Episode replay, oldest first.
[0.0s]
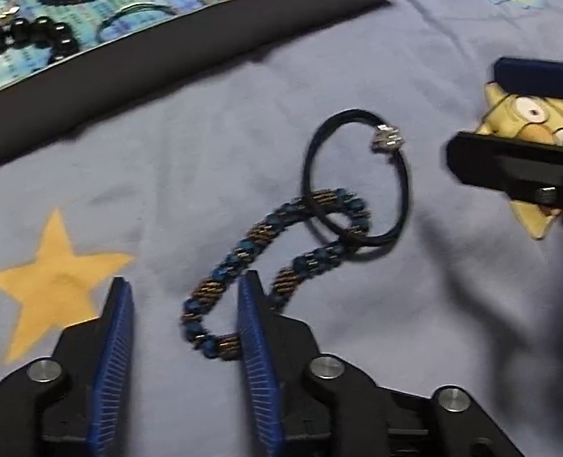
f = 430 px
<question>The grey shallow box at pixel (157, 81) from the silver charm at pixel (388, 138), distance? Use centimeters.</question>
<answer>10.0</answer>
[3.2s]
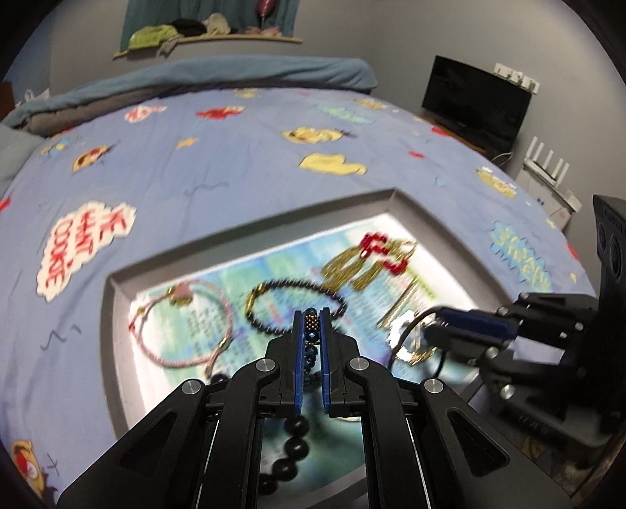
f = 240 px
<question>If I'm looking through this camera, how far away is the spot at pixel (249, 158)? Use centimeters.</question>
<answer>33.0</answer>
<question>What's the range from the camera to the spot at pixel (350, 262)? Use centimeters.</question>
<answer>21.3</answer>
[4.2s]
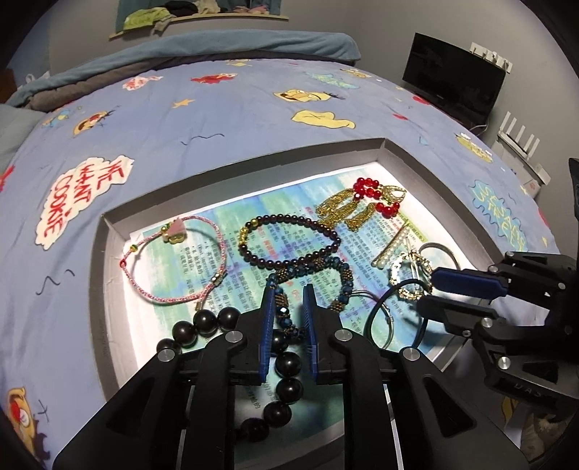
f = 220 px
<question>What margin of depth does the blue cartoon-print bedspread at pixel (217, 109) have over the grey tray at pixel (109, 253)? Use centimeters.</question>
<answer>18.9</answer>
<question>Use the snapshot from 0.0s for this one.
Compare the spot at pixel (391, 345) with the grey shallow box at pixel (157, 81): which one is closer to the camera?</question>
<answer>spot at pixel (391, 345)</answer>
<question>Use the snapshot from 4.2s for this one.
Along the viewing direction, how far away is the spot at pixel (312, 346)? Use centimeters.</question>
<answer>7.6</answer>
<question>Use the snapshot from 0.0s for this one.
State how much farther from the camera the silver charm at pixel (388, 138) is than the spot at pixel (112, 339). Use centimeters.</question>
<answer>7.7</answer>
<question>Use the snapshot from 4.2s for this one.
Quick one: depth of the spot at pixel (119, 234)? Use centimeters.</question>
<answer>14.3</answer>
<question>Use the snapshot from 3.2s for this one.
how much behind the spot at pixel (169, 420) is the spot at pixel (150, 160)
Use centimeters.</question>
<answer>26.0</answer>
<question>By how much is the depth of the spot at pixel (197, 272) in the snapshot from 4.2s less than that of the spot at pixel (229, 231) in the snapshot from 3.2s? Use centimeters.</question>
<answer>3.7</answer>
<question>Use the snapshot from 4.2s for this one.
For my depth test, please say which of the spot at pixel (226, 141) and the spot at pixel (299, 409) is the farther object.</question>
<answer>spot at pixel (226, 141)</answer>
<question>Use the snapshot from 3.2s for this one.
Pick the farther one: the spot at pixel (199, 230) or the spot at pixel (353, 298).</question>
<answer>spot at pixel (199, 230)</answer>
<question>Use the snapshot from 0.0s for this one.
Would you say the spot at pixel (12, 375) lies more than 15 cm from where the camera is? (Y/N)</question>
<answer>N</answer>
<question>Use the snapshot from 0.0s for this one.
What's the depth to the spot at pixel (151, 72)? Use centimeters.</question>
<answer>16.3</answer>
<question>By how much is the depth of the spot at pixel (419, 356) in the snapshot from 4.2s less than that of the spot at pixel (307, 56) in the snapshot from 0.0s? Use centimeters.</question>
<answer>13.4</answer>
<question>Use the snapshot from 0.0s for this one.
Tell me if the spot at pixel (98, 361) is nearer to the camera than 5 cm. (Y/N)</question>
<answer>N</answer>
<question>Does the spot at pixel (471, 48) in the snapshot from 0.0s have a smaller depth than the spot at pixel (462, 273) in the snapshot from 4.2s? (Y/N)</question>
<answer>N</answer>
